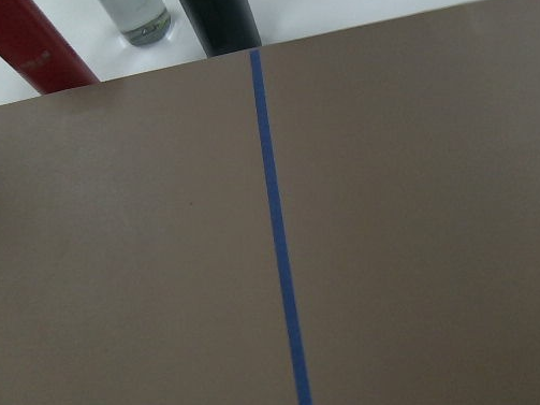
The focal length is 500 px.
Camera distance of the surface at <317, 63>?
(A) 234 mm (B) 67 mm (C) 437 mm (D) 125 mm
C

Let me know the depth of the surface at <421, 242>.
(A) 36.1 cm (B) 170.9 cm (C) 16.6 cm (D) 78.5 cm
A

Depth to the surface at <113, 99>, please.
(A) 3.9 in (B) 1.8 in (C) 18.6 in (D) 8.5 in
C

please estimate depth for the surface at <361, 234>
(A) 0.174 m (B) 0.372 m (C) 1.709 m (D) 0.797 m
B

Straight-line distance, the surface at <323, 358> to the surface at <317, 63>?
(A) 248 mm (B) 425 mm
A

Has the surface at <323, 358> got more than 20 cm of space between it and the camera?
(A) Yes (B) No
A

